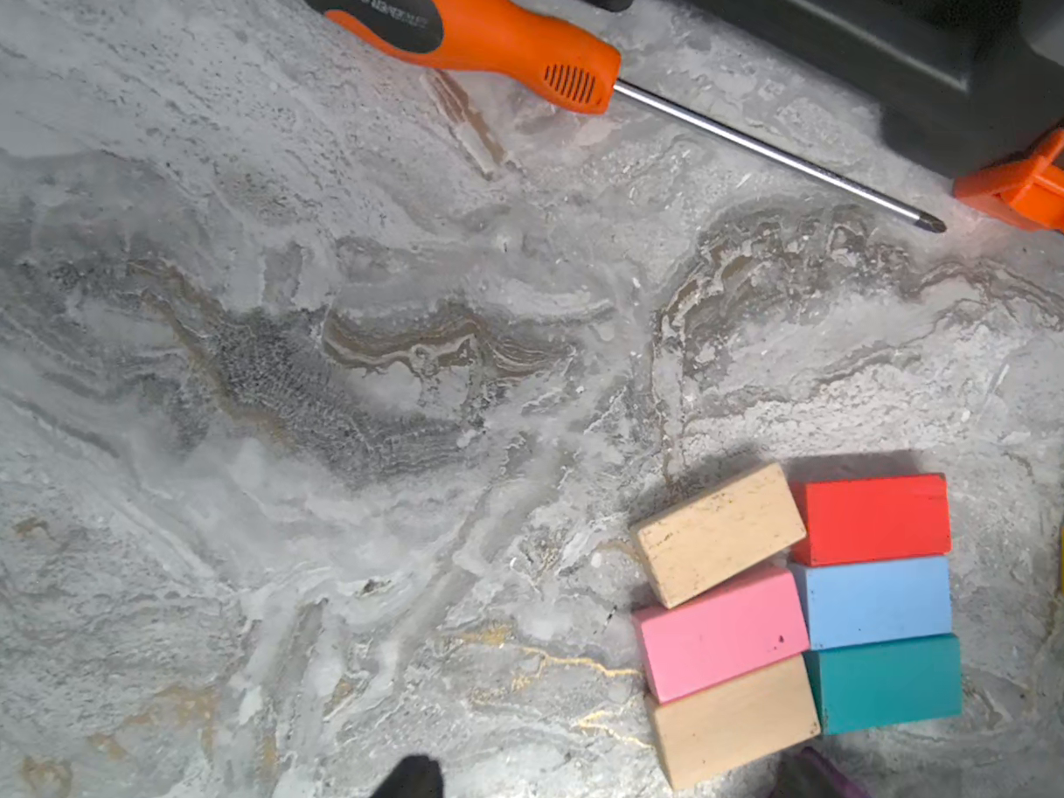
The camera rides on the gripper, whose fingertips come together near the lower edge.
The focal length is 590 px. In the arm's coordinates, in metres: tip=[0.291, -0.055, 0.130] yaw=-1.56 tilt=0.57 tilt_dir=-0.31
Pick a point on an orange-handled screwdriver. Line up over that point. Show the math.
Orange-handled screwdriver: at (428, 12)
Spot straight below the gripper: (547, 632)
Error right in the picture ≈ -0.041 m
Error up in the picture ≈ 0.192 m
Picture right, in the arm's axes = (cos(yaw), sin(yaw)) = (cos(-1.56), sin(-1.56)) = (0.011, -1.000)
Picture up, in the arm's axes = (-sin(yaw), cos(yaw)) = (1.000, 0.011)
Move = error right × picture right + error up × picture up = -0.041 × (0.011, -1.000) + 0.192 × (1.000, 0.011) = (0.192, 0.043) m
Goal = tip + move = (0.291, -0.055) + (0.192, 0.043) = (0.483, -0.012) m
Distance to move = √(0.192² + 0.043²) = 0.197 m
Already lined up (within 0.02 m)? 0.197 ≥ 0.02, so no
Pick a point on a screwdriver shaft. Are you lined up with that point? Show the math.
Screwdriver shaft: at (627, 88)
Spot straight below the gripper: (547, 632)
Error right in the picture ≈ 0.029 m
Error up in the picture ≈ 0.190 m
Picture right, in the arm's axes = (cos(yaw), sin(yaw)) = (cos(-1.56), sin(-1.56)) = (0.011, -1.000)
Picture up, in the arm's axes = (-sin(yaw), cos(yaw)) = (1.000, 0.011)
Move = error right × picture right + error up × picture up = 0.029 × (0.011, -1.000) + 0.190 × (1.000, 0.011) = (0.190, -0.027) m
Goal = tip + move = (0.291, -0.055) + (0.190, -0.027) = (0.481, -0.082) m
Distance to move = √(0.190² + (-0.027)²) = 0.192 m
Lined up (within 0.02 m)? 0.192 ≥ 0.02, so no
